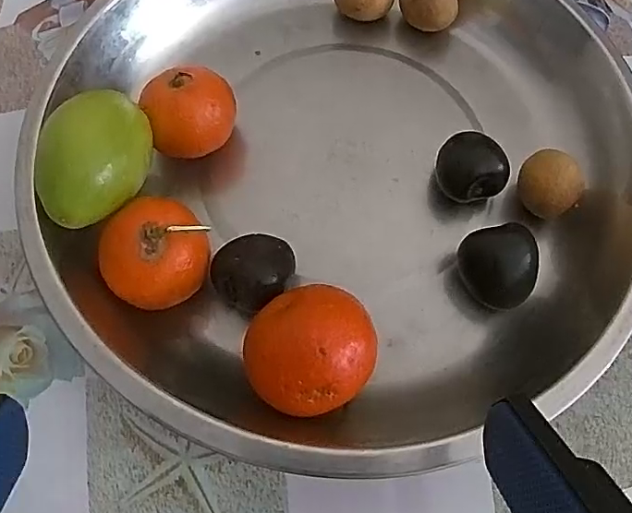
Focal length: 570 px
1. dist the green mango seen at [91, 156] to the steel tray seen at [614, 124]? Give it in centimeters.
About 18.9 centimeters, straight-line.
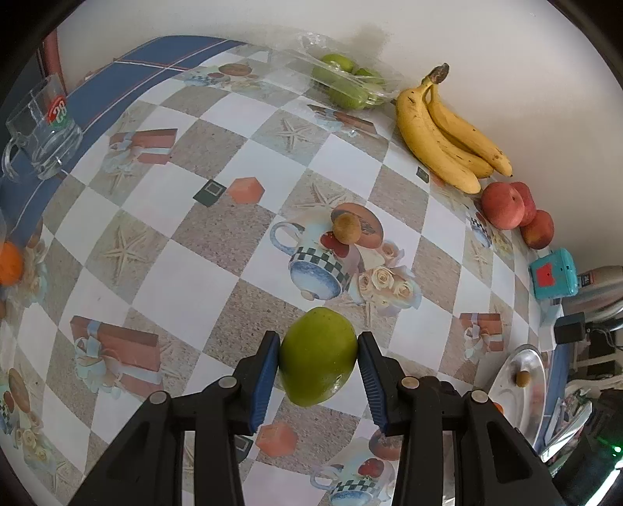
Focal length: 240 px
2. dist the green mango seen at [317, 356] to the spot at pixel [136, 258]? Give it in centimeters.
About 15.7 centimeters, straight-line.
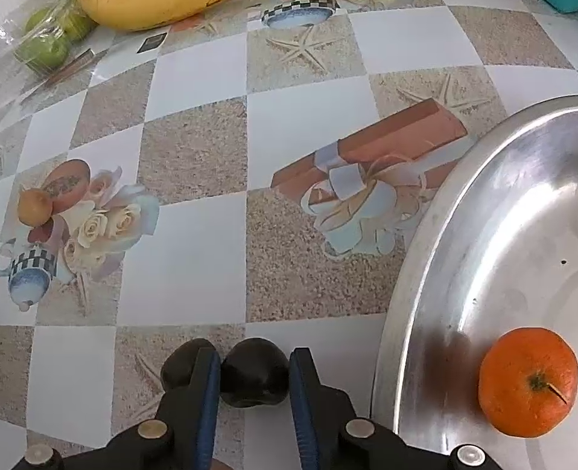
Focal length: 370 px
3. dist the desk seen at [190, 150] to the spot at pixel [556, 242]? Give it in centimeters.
About 18.2 centimeters, straight-line.
